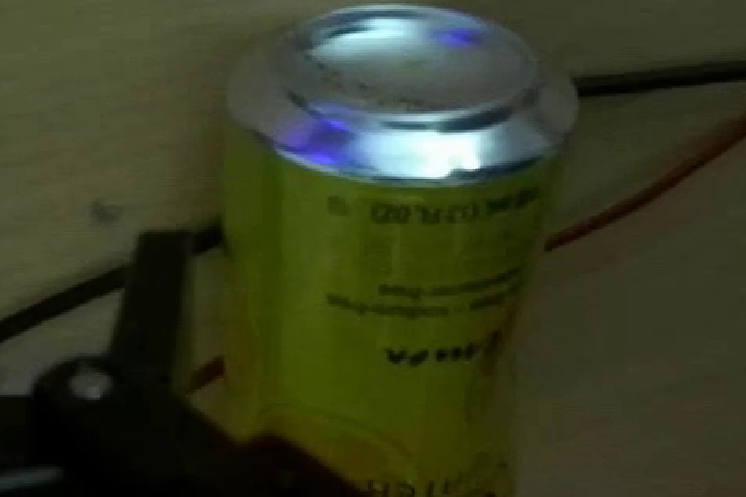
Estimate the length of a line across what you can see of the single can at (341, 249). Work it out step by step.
Physical size ≈ 5.9 cm
Edge pixels: (223, 228), (527, 284)
Size in pixels = √((527 − 223)² + (284 − 228)²) = 309 px
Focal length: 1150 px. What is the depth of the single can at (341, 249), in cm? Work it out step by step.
Distance = focal length × physical size / size in pixels = 1150 × 5.9 / 309 = 22.0 cm
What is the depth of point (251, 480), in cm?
9.3
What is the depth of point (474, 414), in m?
0.227
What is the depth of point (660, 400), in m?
0.324
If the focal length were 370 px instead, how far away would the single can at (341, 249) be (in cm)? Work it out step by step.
Distance = focal length × physical size / size in pixels = 370 × 5.9 / 309 = 7.1 cm
